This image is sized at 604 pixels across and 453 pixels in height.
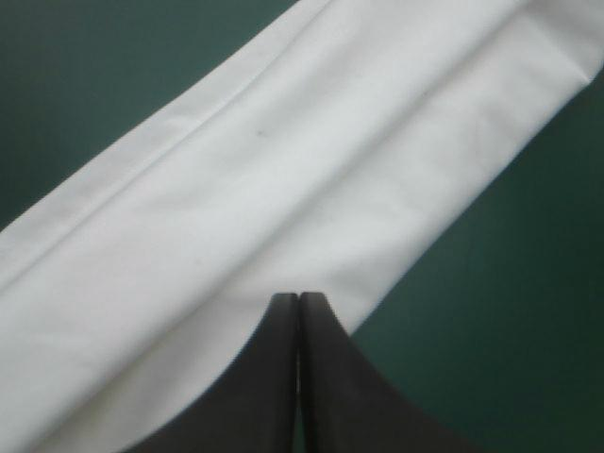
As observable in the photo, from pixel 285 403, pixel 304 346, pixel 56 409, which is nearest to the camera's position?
pixel 285 403

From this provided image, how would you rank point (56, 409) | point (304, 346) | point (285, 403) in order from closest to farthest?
point (285, 403)
point (304, 346)
point (56, 409)

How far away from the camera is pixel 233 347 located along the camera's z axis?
20.3 cm

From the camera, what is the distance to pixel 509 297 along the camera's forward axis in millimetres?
227

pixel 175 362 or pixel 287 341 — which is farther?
pixel 175 362

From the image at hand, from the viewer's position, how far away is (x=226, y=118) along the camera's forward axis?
0.698 ft

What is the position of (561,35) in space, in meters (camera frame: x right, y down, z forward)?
(0.140, -0.090, 0.251)

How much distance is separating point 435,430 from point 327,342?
0.099 ft

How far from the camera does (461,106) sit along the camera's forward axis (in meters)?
0.234

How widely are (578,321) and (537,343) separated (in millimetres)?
25

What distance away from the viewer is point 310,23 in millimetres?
228

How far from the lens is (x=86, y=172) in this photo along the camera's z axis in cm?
20.8

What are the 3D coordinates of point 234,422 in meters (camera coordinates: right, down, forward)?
(-0.009, 0.030, 0.065)

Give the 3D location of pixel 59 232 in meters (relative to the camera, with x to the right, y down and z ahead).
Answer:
(-0.102, 0.013, 0.202)

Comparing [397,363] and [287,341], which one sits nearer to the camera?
[287,341]

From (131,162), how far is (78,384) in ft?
0.310

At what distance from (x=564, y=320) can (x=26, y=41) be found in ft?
0.941

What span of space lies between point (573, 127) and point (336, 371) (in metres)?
0.228

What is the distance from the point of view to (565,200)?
0.241 meters

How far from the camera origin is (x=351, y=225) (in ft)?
0.713

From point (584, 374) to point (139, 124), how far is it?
0.793 feet

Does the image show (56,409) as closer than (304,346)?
No

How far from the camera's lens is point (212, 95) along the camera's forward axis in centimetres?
22.3
